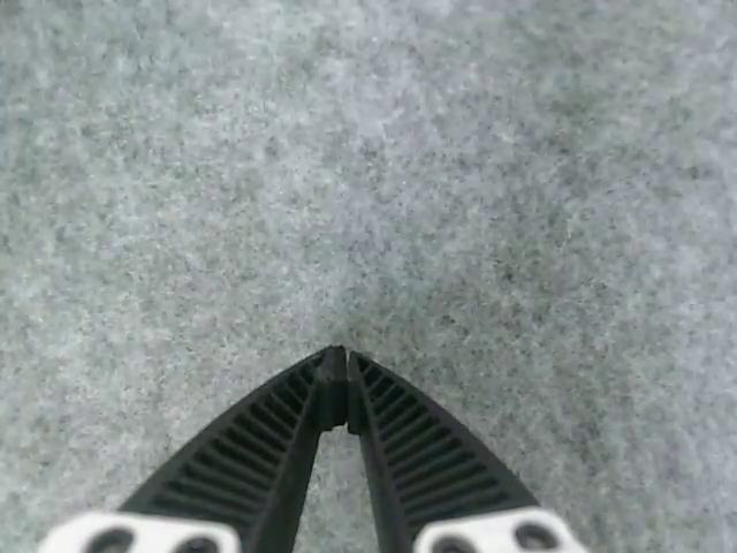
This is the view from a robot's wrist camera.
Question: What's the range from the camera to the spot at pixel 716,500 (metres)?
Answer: 0.130 m

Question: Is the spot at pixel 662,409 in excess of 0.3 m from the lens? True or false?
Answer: false

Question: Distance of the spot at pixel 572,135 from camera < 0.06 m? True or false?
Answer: false

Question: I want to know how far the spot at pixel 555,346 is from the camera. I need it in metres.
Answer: 0.135 m

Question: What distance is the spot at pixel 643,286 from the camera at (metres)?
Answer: 0.135 m

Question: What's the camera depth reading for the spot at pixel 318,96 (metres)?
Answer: 0.143 m

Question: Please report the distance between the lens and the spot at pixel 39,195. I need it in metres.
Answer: 0.144 m

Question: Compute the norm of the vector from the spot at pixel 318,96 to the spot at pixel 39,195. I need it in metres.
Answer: 0.082 m

